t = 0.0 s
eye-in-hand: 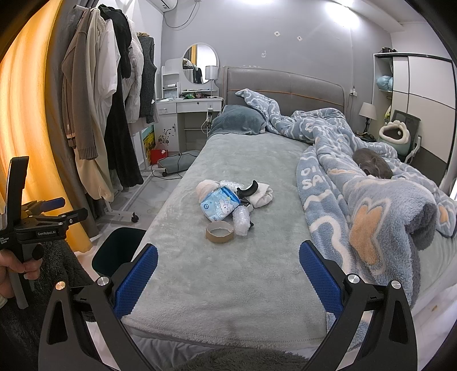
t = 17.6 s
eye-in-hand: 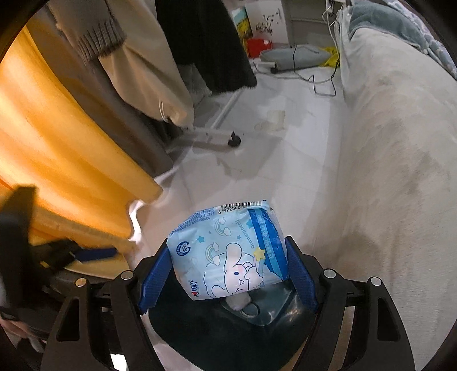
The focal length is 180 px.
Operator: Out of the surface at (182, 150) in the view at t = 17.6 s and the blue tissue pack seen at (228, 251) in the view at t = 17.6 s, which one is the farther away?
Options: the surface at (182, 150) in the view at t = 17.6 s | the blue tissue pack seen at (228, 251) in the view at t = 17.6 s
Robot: the surface at (182, 150) in the view at t = 17.6 s
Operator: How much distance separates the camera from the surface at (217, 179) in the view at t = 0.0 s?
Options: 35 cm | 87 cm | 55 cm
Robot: 55 cm
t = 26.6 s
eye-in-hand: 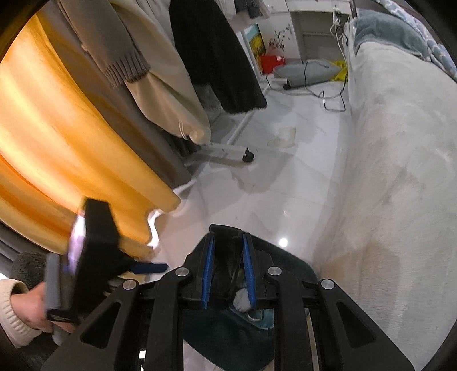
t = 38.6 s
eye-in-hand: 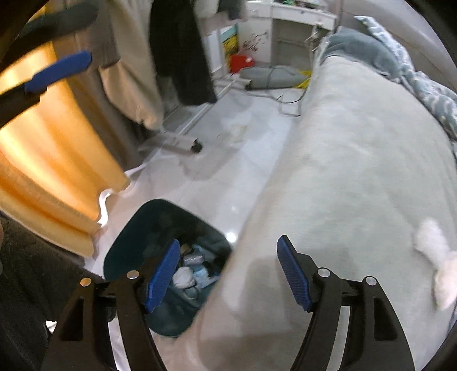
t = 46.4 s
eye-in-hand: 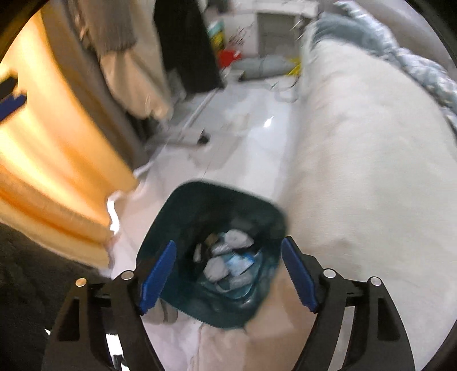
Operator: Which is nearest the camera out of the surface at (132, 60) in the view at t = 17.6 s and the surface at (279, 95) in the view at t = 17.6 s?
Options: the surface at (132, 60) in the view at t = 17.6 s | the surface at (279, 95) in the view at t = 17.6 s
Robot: the surface at (132, 60) in the view at t = 17.6 s
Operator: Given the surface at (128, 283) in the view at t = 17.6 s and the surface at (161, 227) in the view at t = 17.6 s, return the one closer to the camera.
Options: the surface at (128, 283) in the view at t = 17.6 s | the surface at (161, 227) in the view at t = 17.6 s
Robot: the surface at (128, 283) in the view at t = 17.6 s
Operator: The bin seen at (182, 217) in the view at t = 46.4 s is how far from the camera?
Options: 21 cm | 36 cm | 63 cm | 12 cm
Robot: 36 cm
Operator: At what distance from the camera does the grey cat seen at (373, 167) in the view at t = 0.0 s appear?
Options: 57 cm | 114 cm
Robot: 57 cm
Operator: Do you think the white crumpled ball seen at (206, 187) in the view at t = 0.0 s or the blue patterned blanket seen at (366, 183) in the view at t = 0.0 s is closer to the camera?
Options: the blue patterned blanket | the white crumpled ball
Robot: the blue patterned blanket
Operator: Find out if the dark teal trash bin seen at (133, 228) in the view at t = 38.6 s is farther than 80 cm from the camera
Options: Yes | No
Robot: No
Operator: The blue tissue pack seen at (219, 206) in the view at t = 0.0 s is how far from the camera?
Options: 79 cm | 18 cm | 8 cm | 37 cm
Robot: 37 cm
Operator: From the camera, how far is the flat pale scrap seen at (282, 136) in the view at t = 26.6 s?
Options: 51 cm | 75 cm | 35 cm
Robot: 75 cm
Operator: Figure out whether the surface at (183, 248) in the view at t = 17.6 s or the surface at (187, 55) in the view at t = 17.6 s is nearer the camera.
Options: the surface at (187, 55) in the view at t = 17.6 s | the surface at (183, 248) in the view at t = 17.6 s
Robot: the surface at (183, 248) in the view at t = 17.6 s
